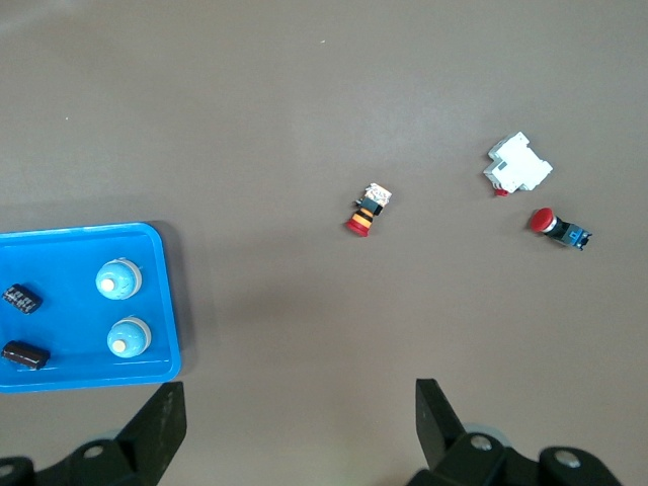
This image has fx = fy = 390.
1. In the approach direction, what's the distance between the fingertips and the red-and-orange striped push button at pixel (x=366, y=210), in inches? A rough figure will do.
17in
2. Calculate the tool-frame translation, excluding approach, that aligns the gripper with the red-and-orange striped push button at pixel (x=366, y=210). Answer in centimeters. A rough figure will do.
Right 7cm and up 6cm
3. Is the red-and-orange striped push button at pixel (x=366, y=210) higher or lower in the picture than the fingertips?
Higher
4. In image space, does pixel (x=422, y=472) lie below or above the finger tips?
Below
